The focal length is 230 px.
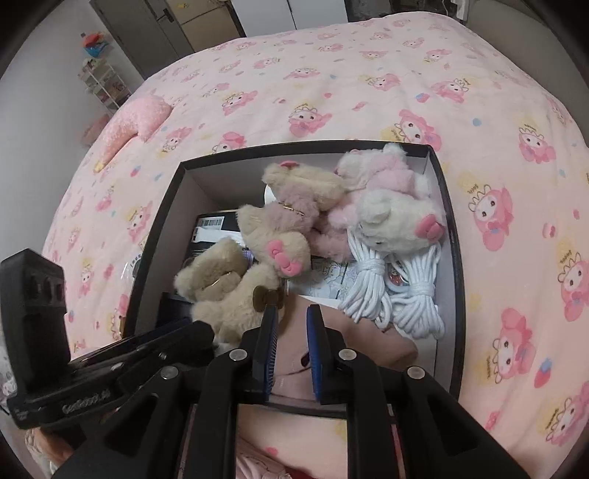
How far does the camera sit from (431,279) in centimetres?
16.4

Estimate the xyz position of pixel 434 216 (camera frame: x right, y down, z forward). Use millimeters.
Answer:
(105, -26, 142)

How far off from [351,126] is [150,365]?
0.377 meters

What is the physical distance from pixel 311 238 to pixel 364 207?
0.063m

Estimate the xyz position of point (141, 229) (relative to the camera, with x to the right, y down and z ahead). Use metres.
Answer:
(-0.279, -0.042, 0.356)

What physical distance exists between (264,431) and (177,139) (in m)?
0.572

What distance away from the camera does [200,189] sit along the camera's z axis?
0.963 ft

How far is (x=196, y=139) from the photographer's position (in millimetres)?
403

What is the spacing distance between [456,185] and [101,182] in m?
0.858

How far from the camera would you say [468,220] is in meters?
0.216

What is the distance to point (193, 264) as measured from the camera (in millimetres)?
194

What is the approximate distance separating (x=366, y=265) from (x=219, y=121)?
1.389ft

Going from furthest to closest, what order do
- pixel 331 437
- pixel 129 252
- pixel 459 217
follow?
pixel 129 252 > pixel 459 217 > pixel 331 437

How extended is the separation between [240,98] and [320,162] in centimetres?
34.3

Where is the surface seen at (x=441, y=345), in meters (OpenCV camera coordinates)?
(0.123, 0.076, 0.145)

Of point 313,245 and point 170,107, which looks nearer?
point 313,245

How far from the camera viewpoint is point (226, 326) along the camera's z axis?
0.174 m

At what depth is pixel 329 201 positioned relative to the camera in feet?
0.619

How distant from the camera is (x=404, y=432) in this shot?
1.95 inches

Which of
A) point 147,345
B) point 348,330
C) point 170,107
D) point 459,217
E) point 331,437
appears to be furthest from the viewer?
point 170,107

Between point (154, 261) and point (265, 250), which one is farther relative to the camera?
point (154, 261)

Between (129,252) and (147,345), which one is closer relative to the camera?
(147,345)

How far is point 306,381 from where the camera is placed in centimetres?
15.7
